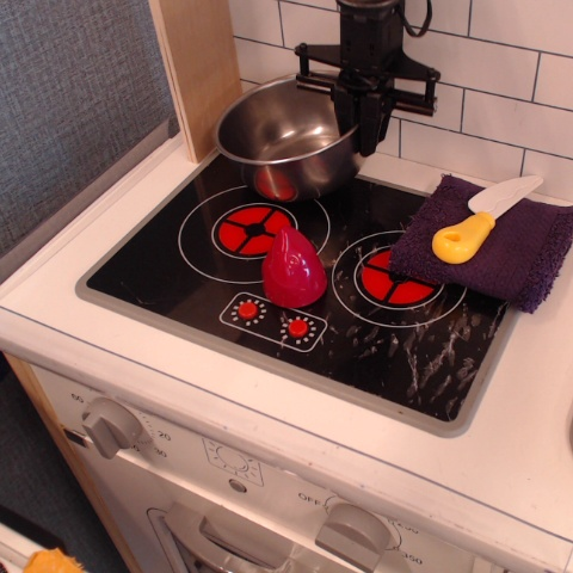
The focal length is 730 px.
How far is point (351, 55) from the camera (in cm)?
47.5
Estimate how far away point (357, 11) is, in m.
0.44
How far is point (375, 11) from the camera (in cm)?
44.3
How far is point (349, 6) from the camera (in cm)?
44.3
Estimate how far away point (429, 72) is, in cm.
47.8
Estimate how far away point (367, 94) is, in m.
0.50
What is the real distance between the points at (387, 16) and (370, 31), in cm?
1.5
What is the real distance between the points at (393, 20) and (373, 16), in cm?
2.7
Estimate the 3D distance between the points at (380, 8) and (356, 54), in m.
0.04
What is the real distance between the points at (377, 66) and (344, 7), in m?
0.04
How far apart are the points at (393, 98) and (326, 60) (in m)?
0.05
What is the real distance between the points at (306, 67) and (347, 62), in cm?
3.9
